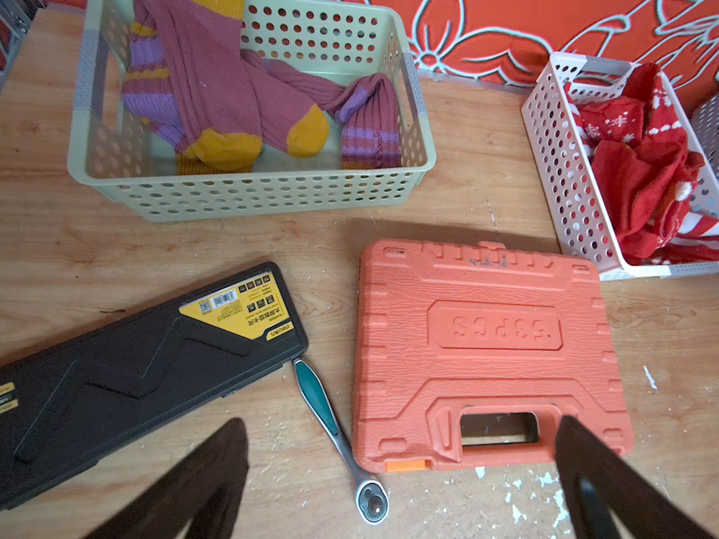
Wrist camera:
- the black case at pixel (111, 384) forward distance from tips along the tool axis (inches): 4.2
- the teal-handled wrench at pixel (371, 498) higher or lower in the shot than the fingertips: lower
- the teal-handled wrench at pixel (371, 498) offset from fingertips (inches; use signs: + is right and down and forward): (-0.9, +7.7, +3.2)
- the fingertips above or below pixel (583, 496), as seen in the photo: above
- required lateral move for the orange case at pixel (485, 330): right
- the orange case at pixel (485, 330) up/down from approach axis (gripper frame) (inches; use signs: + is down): +3.7
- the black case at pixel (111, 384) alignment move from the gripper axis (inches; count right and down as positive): (-8.8, +3.9)
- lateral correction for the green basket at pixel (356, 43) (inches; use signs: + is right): -2.1
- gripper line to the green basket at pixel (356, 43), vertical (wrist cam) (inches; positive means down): -5.7
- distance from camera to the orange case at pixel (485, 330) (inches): 11.2
